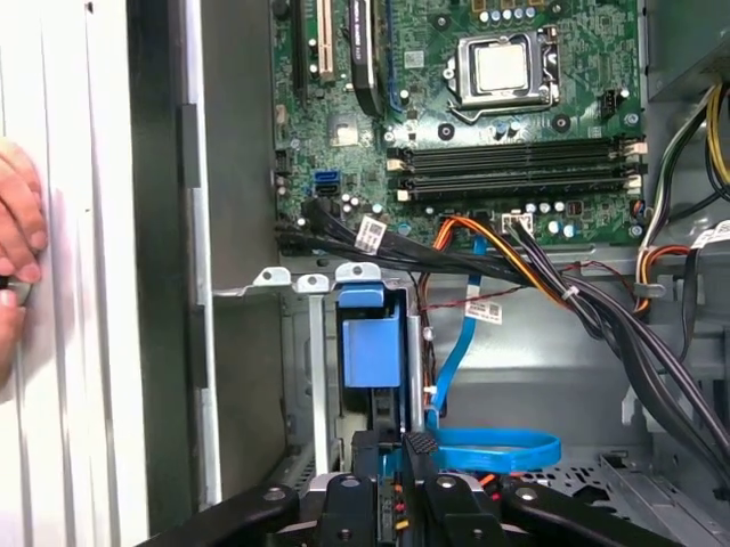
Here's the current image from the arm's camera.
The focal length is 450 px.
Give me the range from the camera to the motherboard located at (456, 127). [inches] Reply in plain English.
From where the picture was taken, the motherboard located at (456, 127) is about 12.1 in away.
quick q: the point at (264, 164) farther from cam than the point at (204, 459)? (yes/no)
yes
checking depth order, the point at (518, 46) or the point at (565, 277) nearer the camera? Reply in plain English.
In the depth comparison of the point at (518, 46) and the point at (565, 277), the closer one is the point at (565, 277).
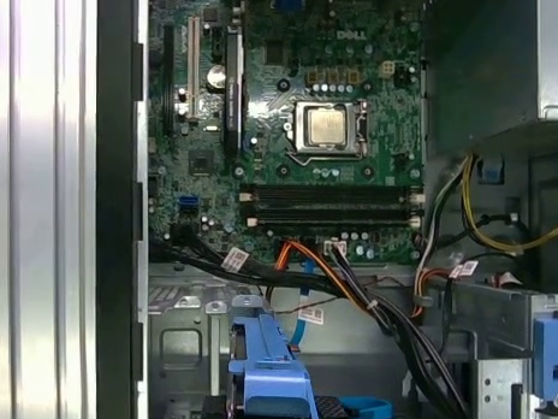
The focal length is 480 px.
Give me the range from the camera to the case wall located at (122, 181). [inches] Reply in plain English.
From where the picture was taken, the case wall located at (122, 181) is about 9.8 in away.
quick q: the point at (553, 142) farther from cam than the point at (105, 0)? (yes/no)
yes
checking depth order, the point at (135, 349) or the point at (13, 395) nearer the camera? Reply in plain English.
In the depth comparison of the point at (135, 349) and the point at (13, 395), the closer one is the point at (135, 349).
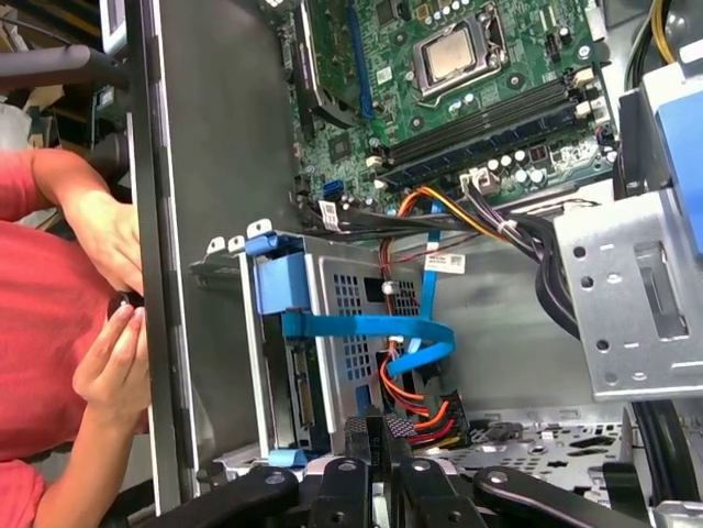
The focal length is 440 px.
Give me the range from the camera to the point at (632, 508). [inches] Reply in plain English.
From where the picture was taken, the point at (632, 508) is about 4.9 in away.
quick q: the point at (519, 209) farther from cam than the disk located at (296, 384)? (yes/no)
yes
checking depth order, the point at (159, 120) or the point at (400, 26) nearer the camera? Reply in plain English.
In the depth comparison of the point at (159, 120) and the point at (400, 26), the closer one is the point at (159, 120).
